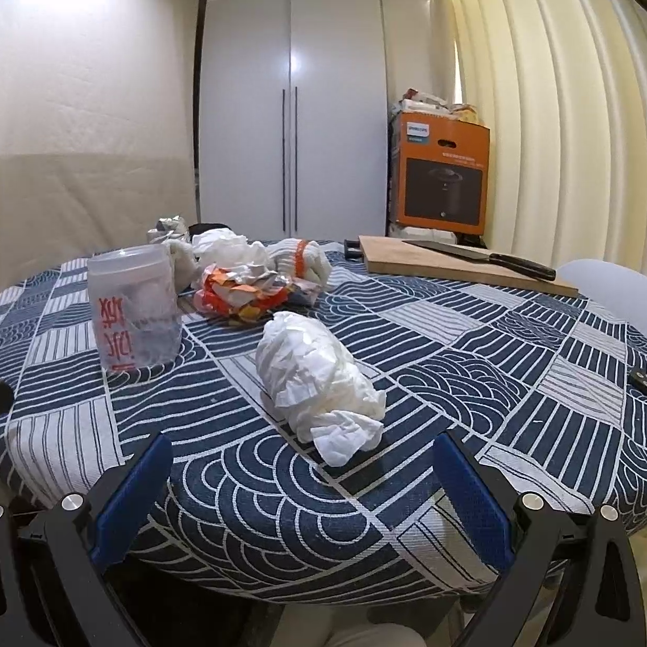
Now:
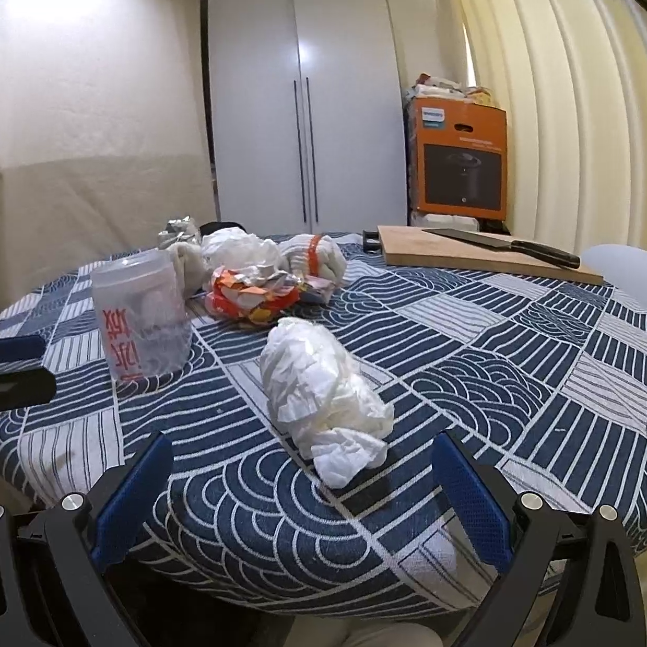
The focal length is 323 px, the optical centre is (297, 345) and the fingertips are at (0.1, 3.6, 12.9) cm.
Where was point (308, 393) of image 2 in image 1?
[308, 378]
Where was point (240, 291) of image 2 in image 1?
[231, 289]
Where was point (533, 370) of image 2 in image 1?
[511, 370]
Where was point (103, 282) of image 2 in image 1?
[101, 270]
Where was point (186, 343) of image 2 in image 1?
[177, 337]
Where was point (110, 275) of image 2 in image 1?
[108, 264]
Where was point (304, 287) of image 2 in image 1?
[292, 288]
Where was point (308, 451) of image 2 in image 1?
[307, 433]
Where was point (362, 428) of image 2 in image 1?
[358, 412]
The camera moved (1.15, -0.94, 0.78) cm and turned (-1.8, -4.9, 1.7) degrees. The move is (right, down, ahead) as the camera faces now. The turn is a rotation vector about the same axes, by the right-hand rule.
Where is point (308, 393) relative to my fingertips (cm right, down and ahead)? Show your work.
Same point in image 1: (308, 378)
Lens distortion: small
With the camera's turn undone = (308, 378) rotated by (1.8, 4.9, -1.7) degrees = (337, 367)
Disparity in x = 337 − 308 = 29 px
Pixels from centre = 337 − 297 = 40 px
Depth = (focal length × move right − pixels from centre × move ahead) ÷ disparity = (323 × 1.15 − 40 × 0.78) ÷ 29 = (371.45 − 31.2) ÷ 29 = 340.25 ÷ 29 = 11.7 cm
Right of the camera = (x − centre x) × depth ÷ focal length = (308 − 297) × 11.7 ÷ 323 = 0.4 cm
Down from the camera = (y − centre y) × depth ÷ focal length = (393 − 345) × 11.7 ÷ 323 = 1.7 cm
From the fingertips = (right, down, depth) − fingertips = (0.4, 1.7, 11.7) − (0.1, 3.6, 12.9) = (0.3, -1.9, -1.2) cm
Would the fingertips close on that exact spot? no
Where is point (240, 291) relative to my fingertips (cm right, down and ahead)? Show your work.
Same point in image 1: (231, 289)
Lens distortion: small
With the camera's turn undone = (231, 289) rotated by (1.8, 4.9, -1.7) degrees = (257, 281)
Disparity in x = 257 − 240 = 17 px
Pixels from centre = 257 − 297 = -40 px
Depth = (focal length × move right − pixels from centre × move ahead) ÷ disparity = (323 × 1.15 − (-40) × 0.78) ÷ 17 = (371.45 − (-31.2)) ÷ 17 = 402.65 ÷ 17 = 23.7 cm
Right of the camera = (x − centre x) × depth ÷ focal length = (240 − 297) × 23.7 ÷ 323 = -4.2 cm
Down from the camera = (y − centre y) × depth ÷ focal length = (291 − 345) × 23.7 ÷ 323 = -4.0 cm
From the fingertips = (right, down, depth) − fingertips = (-4.2, -4.0, 23.7) − (0.1, 3.6, 12.9) = (-4.3, -7.6, 10.8) cm
Would the fingertips close on that exact spot? no
